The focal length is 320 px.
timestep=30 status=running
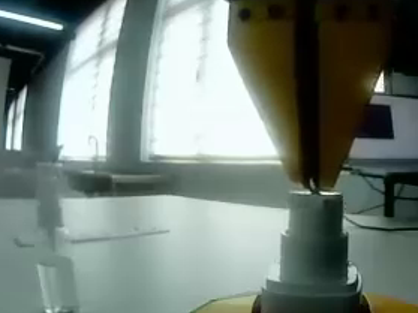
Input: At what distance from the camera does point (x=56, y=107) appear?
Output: approx. 160.1 inches
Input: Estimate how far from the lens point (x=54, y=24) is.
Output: approx. 146.2 inches
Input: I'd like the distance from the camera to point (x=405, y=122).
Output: approx. 33.4 inches
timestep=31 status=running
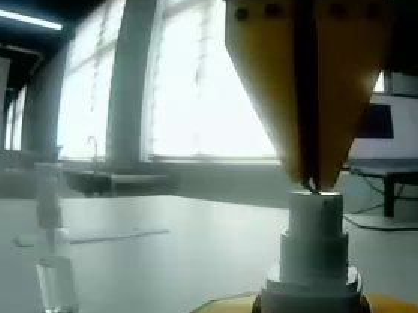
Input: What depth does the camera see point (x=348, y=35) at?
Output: approx. 3.0 inches
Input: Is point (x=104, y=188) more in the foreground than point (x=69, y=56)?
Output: yep
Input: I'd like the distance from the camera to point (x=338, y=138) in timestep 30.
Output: approx. 2.9 inches
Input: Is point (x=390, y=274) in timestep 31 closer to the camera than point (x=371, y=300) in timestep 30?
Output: nope
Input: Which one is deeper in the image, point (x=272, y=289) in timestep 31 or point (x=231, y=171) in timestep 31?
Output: point (x=231, y=171) in timestep 31
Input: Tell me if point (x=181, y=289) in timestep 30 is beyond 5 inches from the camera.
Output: yep
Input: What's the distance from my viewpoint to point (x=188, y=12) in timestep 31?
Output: approx. 86.6 inches
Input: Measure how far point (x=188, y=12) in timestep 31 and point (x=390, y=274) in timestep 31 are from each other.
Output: approx. 89.4 inches
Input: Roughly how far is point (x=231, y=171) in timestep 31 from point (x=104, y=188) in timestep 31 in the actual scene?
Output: approx. 34.5 inches
